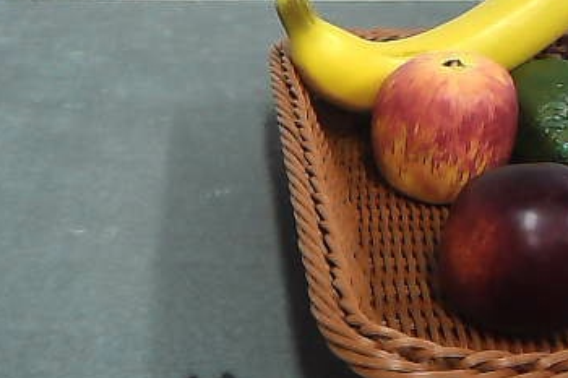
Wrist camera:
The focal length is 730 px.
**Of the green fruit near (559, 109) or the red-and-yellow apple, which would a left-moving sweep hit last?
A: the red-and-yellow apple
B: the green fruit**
A

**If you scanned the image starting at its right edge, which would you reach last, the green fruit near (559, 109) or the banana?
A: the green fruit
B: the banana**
B

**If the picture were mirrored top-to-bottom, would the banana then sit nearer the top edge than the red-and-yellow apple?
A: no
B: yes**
A

